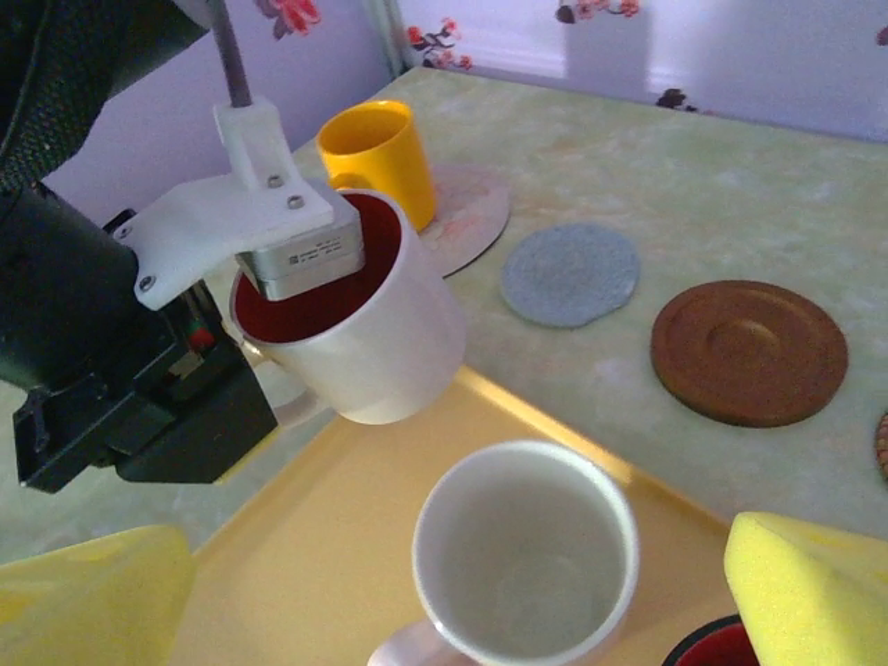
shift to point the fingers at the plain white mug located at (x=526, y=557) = 39 mm to the right / 151 mm down
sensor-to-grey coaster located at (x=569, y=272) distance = 412 mm
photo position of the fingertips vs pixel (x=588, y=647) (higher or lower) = higher
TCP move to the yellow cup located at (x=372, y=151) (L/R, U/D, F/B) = 59 mm to the left / 26 mm up / 360 mm forward
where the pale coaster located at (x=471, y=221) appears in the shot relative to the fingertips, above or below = above
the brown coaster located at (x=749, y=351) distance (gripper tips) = 304 mm
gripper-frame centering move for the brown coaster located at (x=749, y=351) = 185 mm to the right / 77 mm down
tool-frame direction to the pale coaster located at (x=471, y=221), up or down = down
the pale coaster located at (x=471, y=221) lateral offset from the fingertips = 18 mm to the right
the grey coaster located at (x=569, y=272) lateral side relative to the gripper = right
